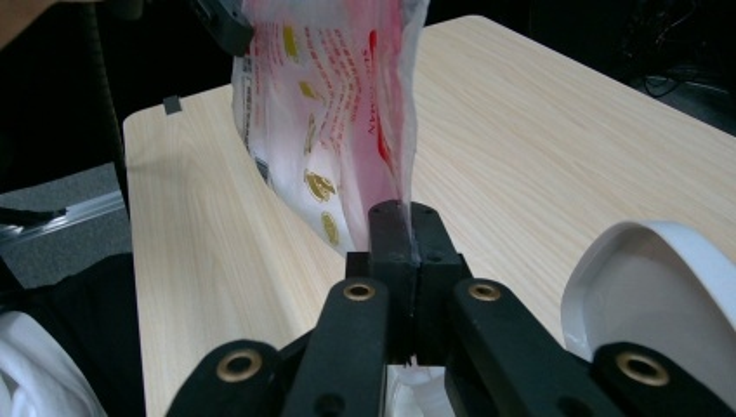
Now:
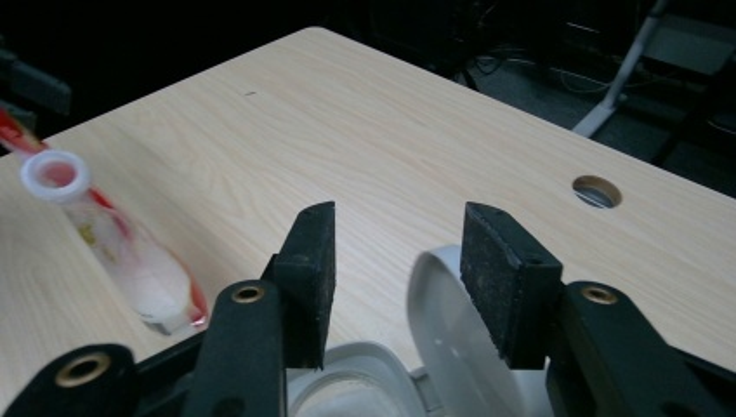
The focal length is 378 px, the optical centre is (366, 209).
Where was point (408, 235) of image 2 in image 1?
[546, 236]
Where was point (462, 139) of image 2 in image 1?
[629, 149]
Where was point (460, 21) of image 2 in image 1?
[636, 33]
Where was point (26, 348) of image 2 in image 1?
[183, 249]
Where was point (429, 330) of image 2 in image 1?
[585, 323]
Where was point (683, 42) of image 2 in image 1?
out of view
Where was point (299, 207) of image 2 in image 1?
[432, 184]
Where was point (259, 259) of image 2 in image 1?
hidden
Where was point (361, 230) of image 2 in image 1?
[494, 219]
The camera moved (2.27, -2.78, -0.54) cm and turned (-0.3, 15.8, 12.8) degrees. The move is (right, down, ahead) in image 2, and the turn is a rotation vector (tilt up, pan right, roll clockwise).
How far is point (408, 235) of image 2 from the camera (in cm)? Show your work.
In image 1: (546, 236)
Lens distortion: small
Corrected for the turn = (546, 236) rotated by (0.3, -15.8, -12.8) degrees = (432, 206)
Parallax in y = 206 - 235 = -29 px
Pixels from centre = 206 - 209 = -3 px
Depth = (focal length * move down - pixels from centre * move ahead) / parallax = (378 * (-2.78) - (-3) * (-0.54)) / (-29) = (-1050.84 - 1.62) / (-29) = -1052.46 / (-29) = 36.3 cm
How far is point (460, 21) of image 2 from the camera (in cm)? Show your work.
In image 1: (636, 33)
Lens distortion: small
Corrected for the turn = (636, 33) rotated by (0.3, -15.8, -12.8) degrees = (465, 15)
Parallax in y = 15 - 21 = -6 px, too small to triangulate
Depth by eye ≈ 168.7 cm
